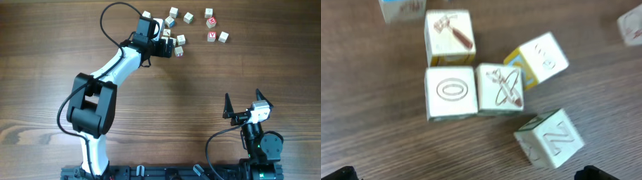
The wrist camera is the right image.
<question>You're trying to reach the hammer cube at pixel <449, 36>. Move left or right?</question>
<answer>Left.</answer>
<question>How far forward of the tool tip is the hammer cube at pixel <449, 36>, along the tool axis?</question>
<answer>Around 8.4 cm.</answer>
